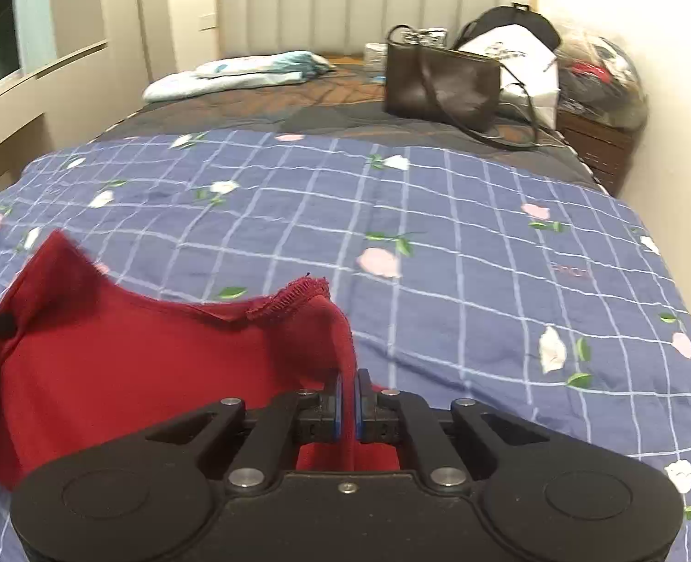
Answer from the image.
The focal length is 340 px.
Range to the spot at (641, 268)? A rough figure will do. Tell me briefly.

About 0.38 m.

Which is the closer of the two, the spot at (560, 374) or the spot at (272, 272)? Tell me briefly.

Closer: the spot at (560, 374)

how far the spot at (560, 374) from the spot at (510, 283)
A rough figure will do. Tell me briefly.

The distance is about 0.12 m.

